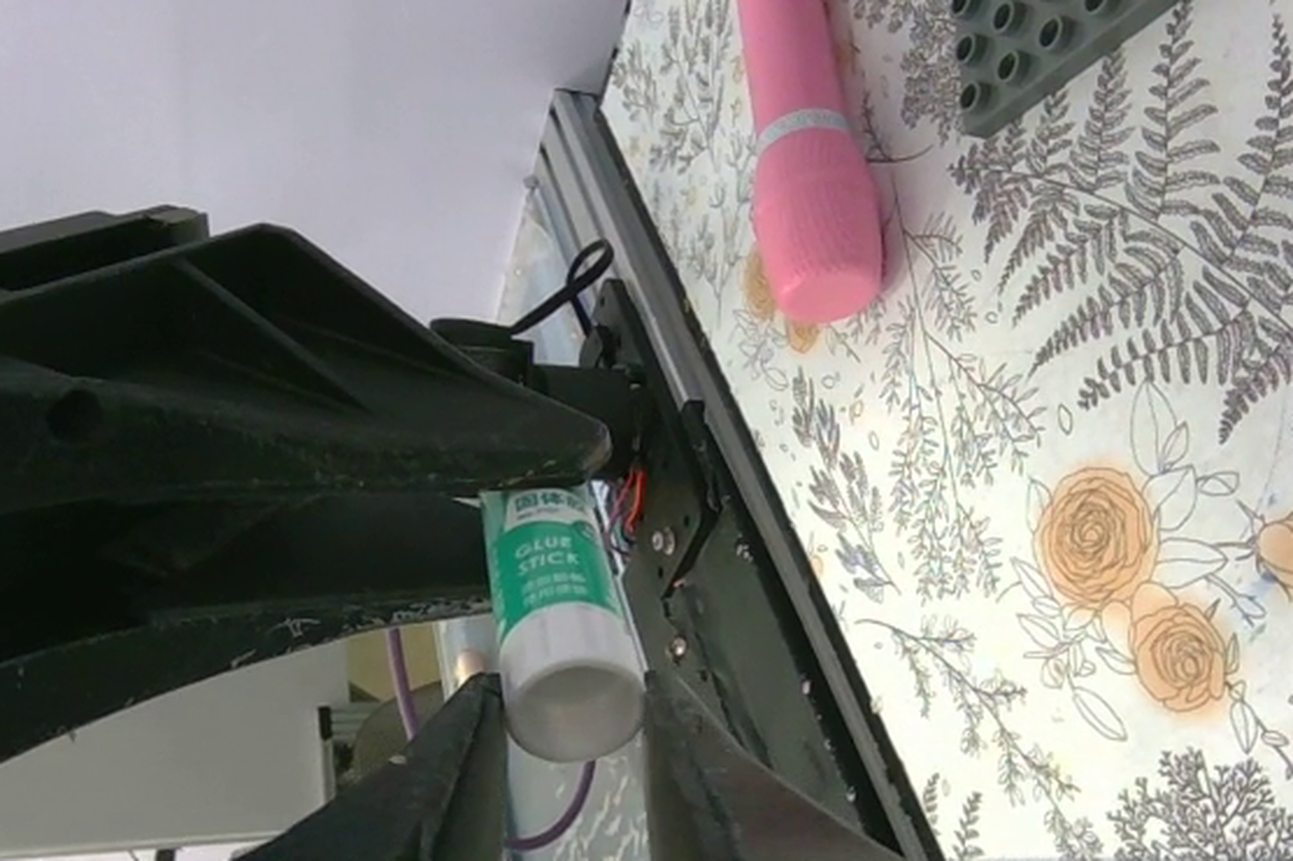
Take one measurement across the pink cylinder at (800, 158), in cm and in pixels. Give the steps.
Real span ≈ 3.8 cm
Edge pixels: (755, 162), (864, 154)
Apparent span = √((864 - 755)² + (162 - 154)²) = 109 px
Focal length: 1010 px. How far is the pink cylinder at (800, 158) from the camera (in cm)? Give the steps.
Distance from the camera = focal length · real span / apparent span = 1010 · 3.8 / 109 = 35.2 cm
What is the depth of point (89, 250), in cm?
17.5
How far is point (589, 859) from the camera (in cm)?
64.4
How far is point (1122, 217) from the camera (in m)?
0.271
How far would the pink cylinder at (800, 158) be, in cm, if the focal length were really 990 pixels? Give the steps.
Distance from the camera = focal length · real span / apparent span = 990 · 3.8 / 109 = 34.5 cm
